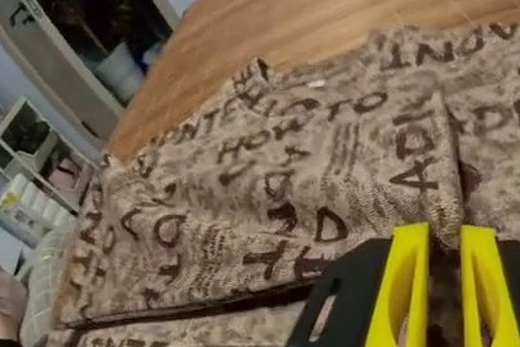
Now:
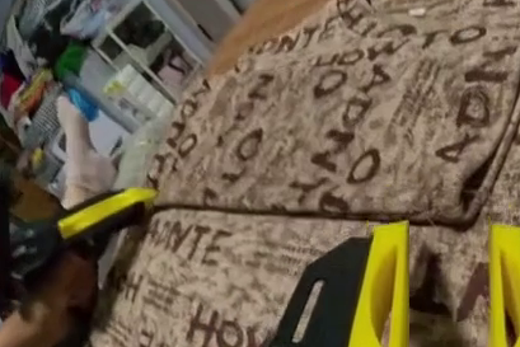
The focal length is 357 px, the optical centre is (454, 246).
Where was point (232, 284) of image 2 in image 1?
out of view
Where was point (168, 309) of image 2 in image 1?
out of view
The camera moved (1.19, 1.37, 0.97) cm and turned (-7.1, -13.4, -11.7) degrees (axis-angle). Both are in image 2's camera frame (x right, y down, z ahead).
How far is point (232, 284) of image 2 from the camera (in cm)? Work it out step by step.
Match in image 1: out of view, so can't triangulate
Depth by eye ≈ 24.4 cm
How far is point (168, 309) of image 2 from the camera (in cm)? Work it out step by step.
Match in image 1: out of view, so can't triangulate
Depth by eye ≈ 26.0 cm
